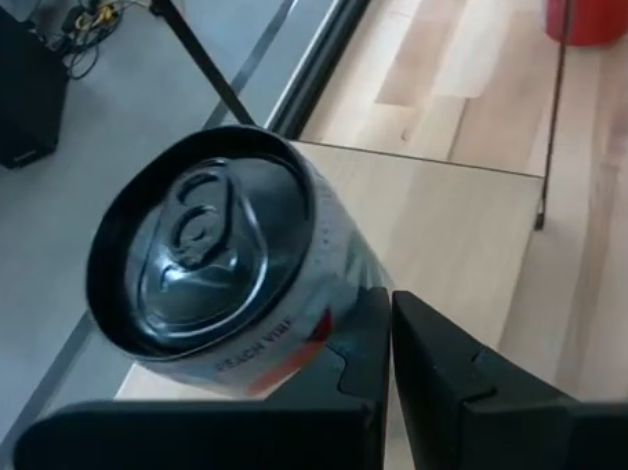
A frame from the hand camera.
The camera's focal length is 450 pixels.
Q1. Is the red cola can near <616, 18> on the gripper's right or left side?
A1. Right.

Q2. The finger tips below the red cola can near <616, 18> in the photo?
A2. Yes.

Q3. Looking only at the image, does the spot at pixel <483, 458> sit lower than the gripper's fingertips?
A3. Yes.

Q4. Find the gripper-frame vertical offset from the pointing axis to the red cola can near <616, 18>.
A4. Up by 8.9 cm.

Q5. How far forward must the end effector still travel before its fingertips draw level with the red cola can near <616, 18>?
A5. 24.1 cm.

